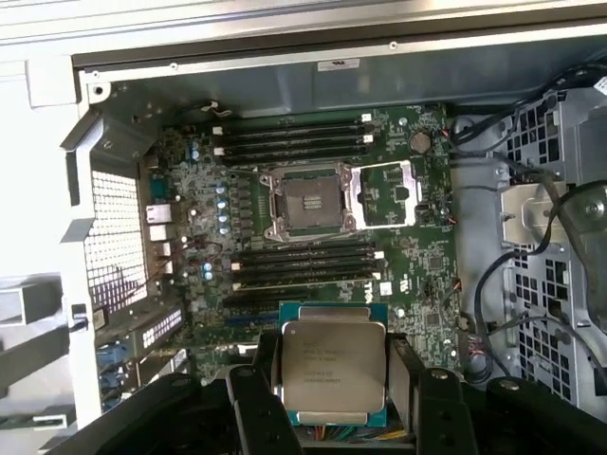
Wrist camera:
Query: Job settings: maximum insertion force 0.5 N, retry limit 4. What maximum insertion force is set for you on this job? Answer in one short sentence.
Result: The maximum insertion force is 0.5 N.
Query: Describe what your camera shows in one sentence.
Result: Black gripper fingers hold a square processor chip above an open computer case, where a green motherboard with an open socket, memory slots and dark cables can be seen.
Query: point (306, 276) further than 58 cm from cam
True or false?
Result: False.
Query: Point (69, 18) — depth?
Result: 23.1 cm.
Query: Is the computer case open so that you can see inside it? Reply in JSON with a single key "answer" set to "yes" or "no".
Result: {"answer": "yes"}
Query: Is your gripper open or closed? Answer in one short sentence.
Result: It is closed on the chip it is holding.
